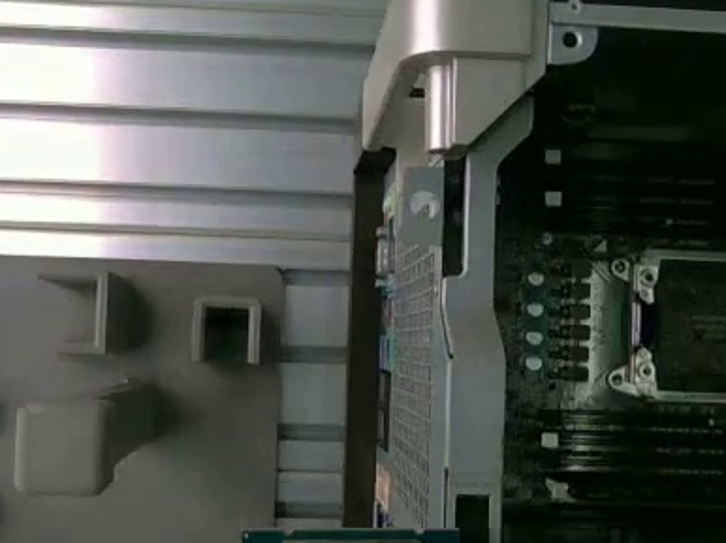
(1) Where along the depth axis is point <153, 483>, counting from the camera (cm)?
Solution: ~36.0 cm
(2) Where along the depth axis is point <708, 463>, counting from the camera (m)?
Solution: ~0.377 m
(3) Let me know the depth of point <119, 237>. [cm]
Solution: ~37.6 cm
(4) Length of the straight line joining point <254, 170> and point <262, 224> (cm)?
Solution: ~2.9 cm
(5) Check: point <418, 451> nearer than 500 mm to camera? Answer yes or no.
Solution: yes
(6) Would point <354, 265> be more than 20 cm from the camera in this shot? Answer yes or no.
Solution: yes
